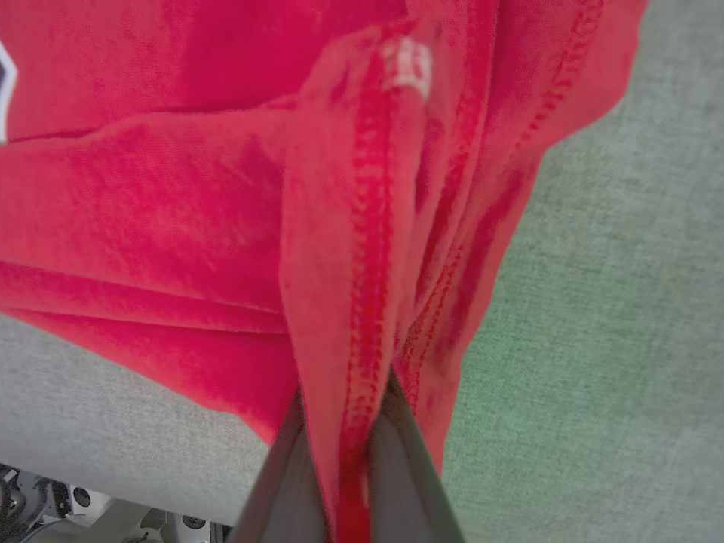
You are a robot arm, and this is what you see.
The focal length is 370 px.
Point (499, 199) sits 8.4 cm from the camera.
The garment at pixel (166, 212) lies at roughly 9.4 cm from the camera.
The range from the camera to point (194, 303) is 10.2 cm.
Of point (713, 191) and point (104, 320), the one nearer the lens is point (713, 191).
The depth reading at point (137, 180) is 9.2 cm.
